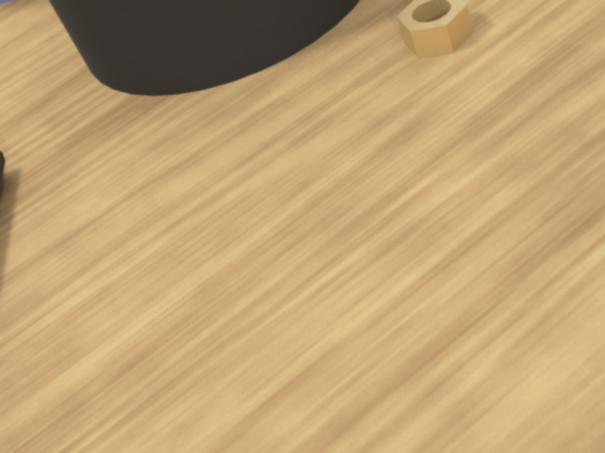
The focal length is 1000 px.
Prompt: Calculate the distance from the spot at column 311, row 356 to the nut @ column 435, row 26.
1. 19.8 cm
2. 33.0 cm
Response: 1

Prompt: Calculate the distance from the spot at column 202, row 84 to the spot at column 270, row 19.
1. 5.4 cm
2. 8.2 cm
Response: 1

Prompt: Calculate the distance from the spot at column 466, row 414 to the spot at column 188, row 279.
1. 23.5 cm
2. 6.4 cm
3. 15.2 cm
4. 9.9 cm
Response: 3

Prompt: Calculate the distance from the spot at column 125, row 42 to the spot at column 168, row 50.
1. 1.5 cm
2. 2.5 cm
Response: 2

Prompt: For this image, determine the depth of the nut @ column 435, row 26.
1. 10.7 cm
2. 23.2 cm
3. 50.2 cm
Response: 3

Prompt: Let me know the depth of the spot at column 168, row 50.
1. 200.0 cm
2. 104.5 cm
3. 54.6 cm
4. 382.9 cm
Response: 3

Prompt: Say whether the spot at column 202, row 84 is located less than 100 cm from the camera that shot this.
1. No
2. Yes
Response: 2

